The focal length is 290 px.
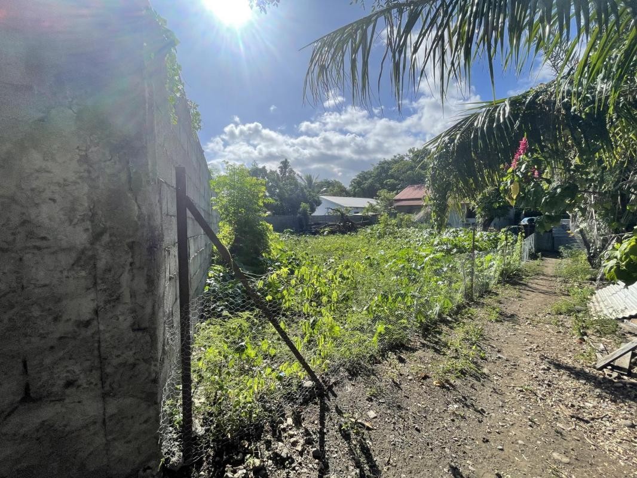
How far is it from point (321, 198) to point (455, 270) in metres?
32.8

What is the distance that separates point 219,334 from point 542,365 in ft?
11.2

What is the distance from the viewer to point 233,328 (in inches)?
113

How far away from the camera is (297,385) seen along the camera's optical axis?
2.54m

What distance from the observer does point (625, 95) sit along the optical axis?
9.34 ft

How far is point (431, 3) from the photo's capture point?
2.00 metres

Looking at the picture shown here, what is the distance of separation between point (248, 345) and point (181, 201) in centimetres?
135

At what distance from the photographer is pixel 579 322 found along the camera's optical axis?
4.14m

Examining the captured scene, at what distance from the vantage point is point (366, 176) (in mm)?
53688

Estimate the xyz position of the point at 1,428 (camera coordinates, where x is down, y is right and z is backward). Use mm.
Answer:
(760, -1274, -1183)

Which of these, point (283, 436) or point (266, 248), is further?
point (266, 248)

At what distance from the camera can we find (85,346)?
1.27 metres

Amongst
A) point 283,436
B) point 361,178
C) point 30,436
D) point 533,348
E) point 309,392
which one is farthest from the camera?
point 361,178

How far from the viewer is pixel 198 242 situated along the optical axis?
3.56 m

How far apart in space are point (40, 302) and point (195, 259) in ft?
6.79

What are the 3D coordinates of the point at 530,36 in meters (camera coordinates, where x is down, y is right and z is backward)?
(-1.25, 1.31, -1.81)

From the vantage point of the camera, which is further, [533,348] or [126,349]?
[533,348]

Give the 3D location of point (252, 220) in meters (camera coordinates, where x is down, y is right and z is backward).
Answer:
(-0.42, -1.46, -6.50)

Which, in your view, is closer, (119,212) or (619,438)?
(119,212)

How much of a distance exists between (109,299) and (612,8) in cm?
296

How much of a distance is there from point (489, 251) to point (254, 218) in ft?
18.8

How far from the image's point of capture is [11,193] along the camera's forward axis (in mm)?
1133

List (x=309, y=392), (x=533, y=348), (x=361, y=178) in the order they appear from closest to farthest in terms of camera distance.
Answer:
1. (x=309, y=392)
2. (x=533, y=348)
3. (x=361, y=178)
